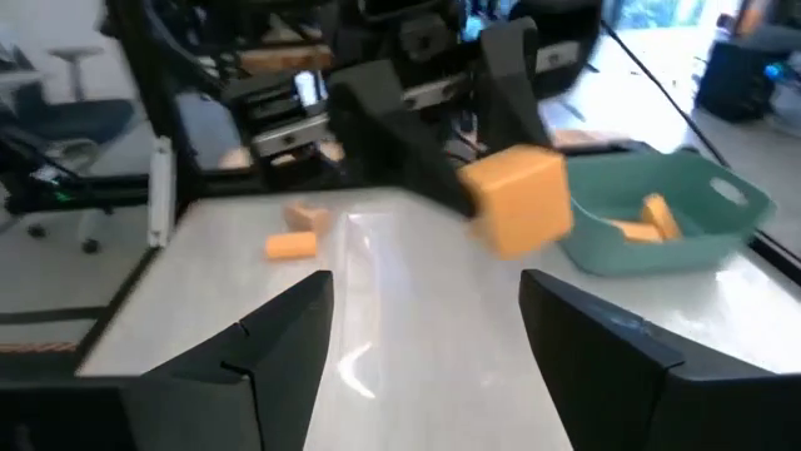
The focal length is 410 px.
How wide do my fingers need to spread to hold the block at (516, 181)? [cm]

3.0

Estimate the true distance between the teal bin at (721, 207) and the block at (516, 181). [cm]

47.8

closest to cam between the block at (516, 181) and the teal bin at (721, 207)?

block

